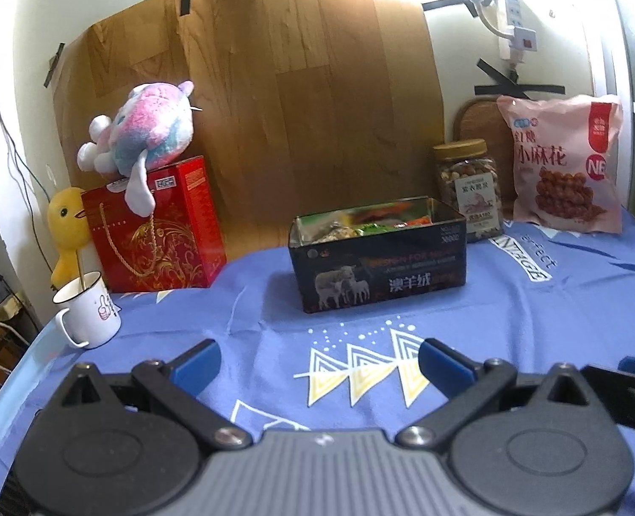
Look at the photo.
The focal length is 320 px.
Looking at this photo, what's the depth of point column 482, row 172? 422 mm
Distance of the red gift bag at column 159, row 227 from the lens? 438 mm
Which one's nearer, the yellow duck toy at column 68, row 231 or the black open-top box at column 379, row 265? the black open-top box
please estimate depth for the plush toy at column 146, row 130 363 mm
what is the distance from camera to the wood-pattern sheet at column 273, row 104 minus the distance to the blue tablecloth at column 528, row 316 213 mm
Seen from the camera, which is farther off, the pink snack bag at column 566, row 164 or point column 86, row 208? point column 86, row 208
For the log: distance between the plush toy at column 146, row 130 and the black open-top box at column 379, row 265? 356 mm
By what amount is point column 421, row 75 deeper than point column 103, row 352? 90 mm
